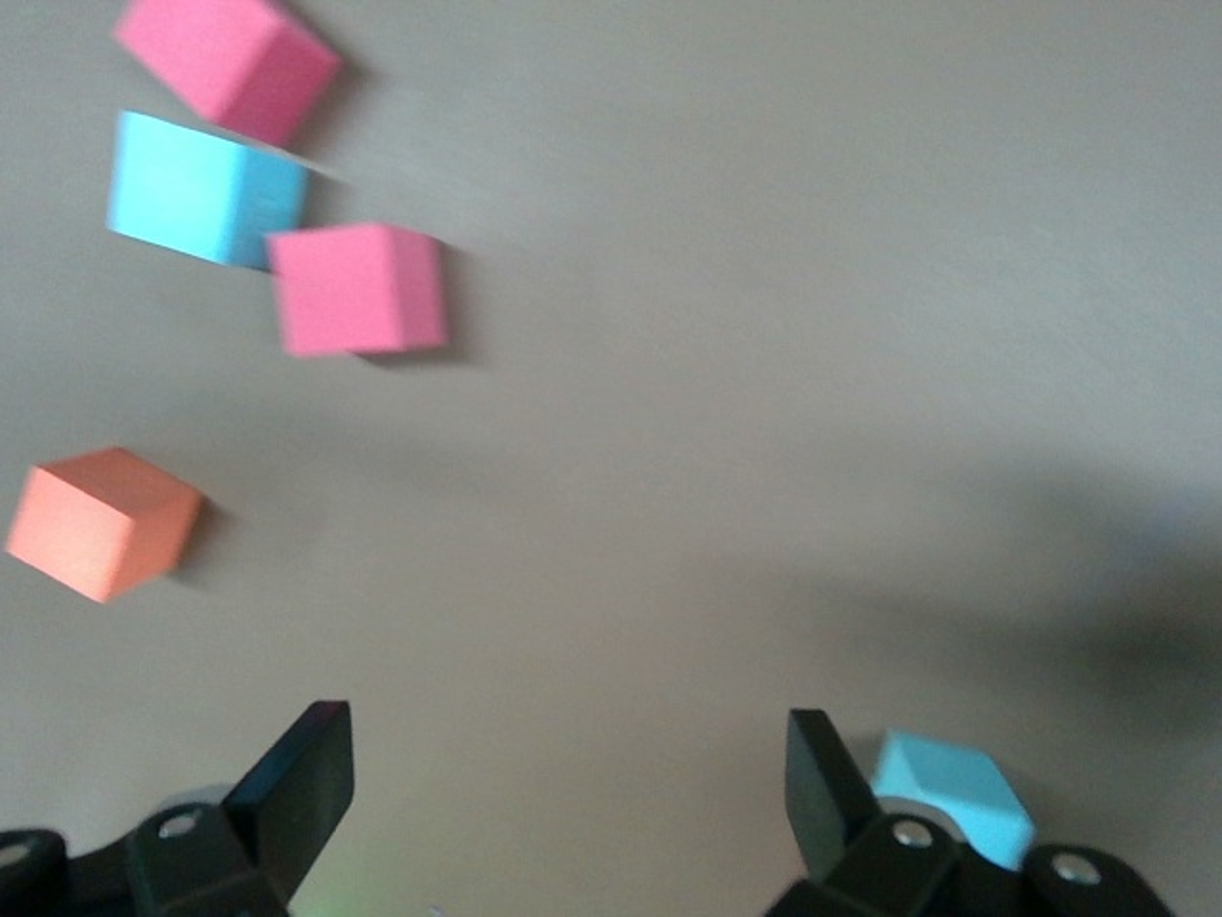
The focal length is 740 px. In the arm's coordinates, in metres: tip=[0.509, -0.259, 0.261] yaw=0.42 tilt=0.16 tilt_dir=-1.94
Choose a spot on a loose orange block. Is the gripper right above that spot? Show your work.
Loose orange block: pixel (104, 522)
Spot straight below the gripper: (652, 482)
Offset right in the image ≈ -0.301 m
Offset up in the image ≈ -0.014 m
Image right, in the arm's axes = (cos(yaw), sin(yaw)) = (cos(0.42), sin(0.42)) = (0.913, 0.408)
Image up, in the arm's axes = (-sin(yaw), cos(yaw)) = (-0.408, 0.913)
Move = offset right · image right + offset up · image up = -0.301 · (0.913, 0.408) + (-0.014) · (-0.408, 0.913) = (-0.269, -0.136) m
Target = tip + move = (0.509, -0.259) + (-0.269, -0.136) = (0.240, -0.395) m
Distance to move = √((-0.269)² + (-0.136)²) = 0.301 m
Lined up (within 0.02 m)? 0.301 ≥ 0.02, so no
